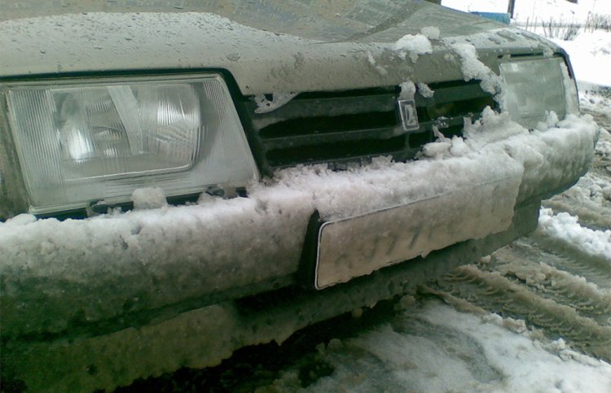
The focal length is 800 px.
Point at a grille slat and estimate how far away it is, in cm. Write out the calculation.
Pixel: (356, 124)
Endpoints: (251, 141), (493, 105)
Size in pixels = √((493 − 251)² + (141 − 105)²) = 245 px
Actual size ≈ 44.5 cm
Depth = focal length × actual size / size in pixels = 800 × 44.5 / 245 = 145.3 cm
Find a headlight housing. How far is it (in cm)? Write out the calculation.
Pixel: (538, 89)
Endpoints: (506, 85), (576, 96)
Size in pixels = √((576 − 506)² + (96 − 85)²) = 71 px
Actual size ≈ 16.2 cm
Depth = focal length × actual size / size in pixels = 800 × 16.2 / 71 = 182.5 cm
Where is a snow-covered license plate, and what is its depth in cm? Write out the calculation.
Pixel: (410, 230)
Endpoints: (316, 261), (516, 194)
Size in pixels = √((516 − 316)² + (261 − 194)²) = 211 px
Actual size ≈ 37.8 cm
Depth = focal length × actual size / size in pixels = 800 × 37.8 / 211 = 143.3 cm
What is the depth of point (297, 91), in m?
1.38
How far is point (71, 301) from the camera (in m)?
1.15
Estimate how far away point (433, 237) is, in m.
1.49
